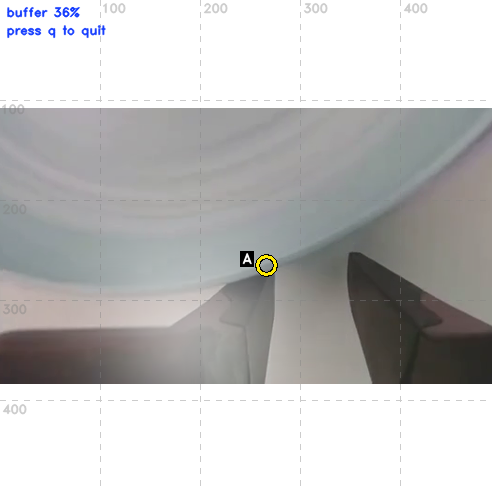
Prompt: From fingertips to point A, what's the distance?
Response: 2.5 centimeters away.

